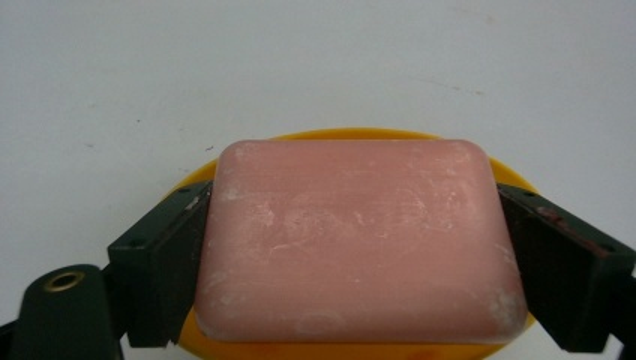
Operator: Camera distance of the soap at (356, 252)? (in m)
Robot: 0.072m
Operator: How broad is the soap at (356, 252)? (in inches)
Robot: 1.8in
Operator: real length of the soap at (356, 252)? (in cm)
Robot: 7.1cm
